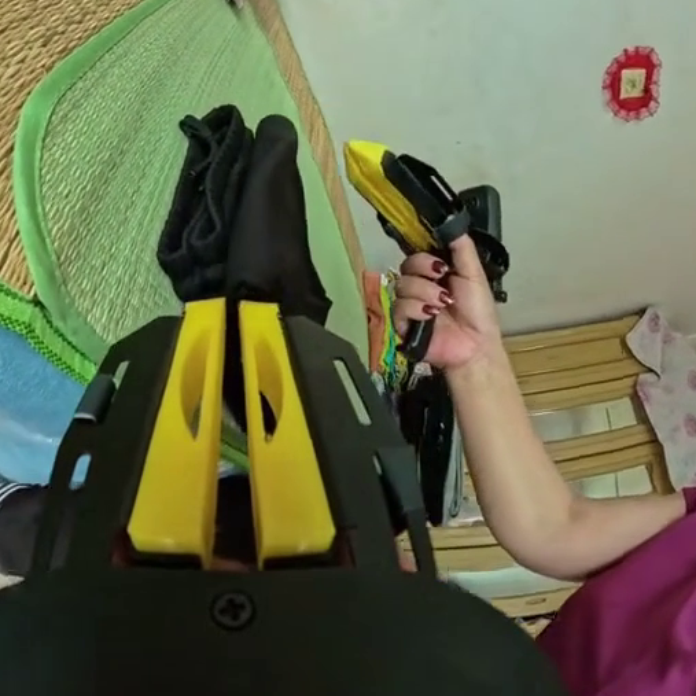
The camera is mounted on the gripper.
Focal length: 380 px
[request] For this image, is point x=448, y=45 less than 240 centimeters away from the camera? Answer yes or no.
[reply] Yes.
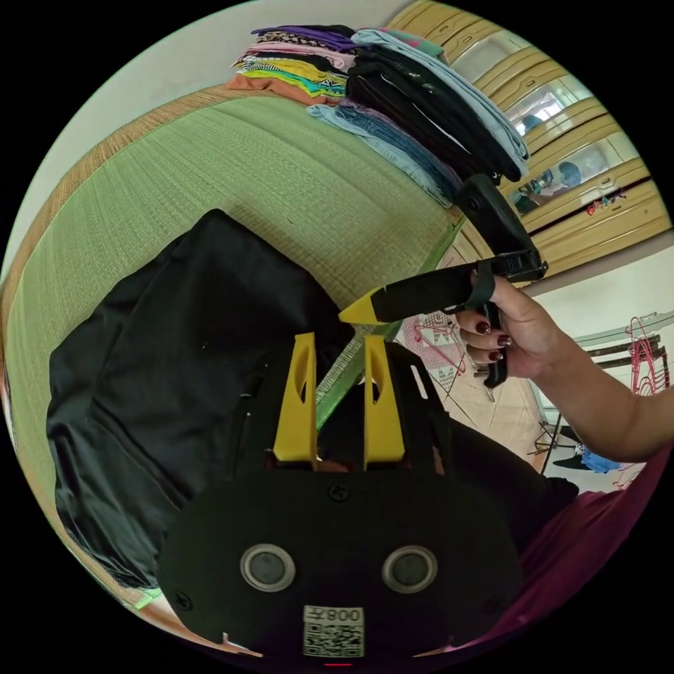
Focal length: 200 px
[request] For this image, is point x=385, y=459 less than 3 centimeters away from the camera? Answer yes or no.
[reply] No.
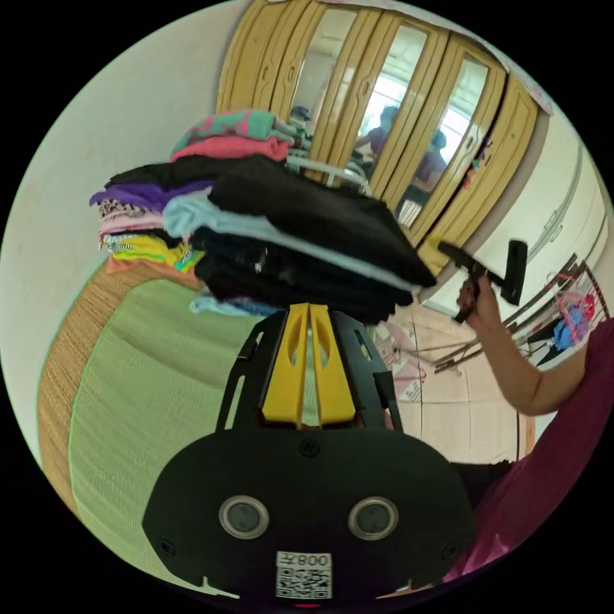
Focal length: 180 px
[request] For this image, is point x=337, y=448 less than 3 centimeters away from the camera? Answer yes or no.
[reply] No.
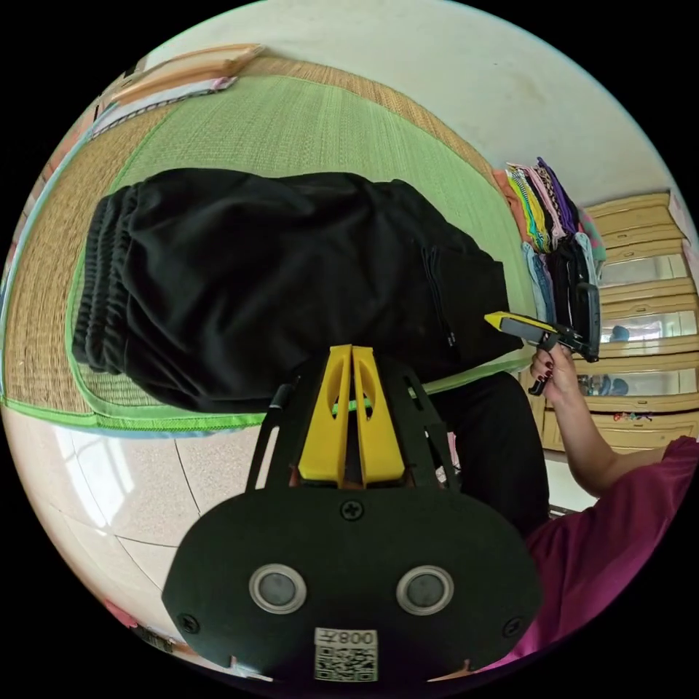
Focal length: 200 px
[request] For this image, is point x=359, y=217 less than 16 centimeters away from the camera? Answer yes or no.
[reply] No.
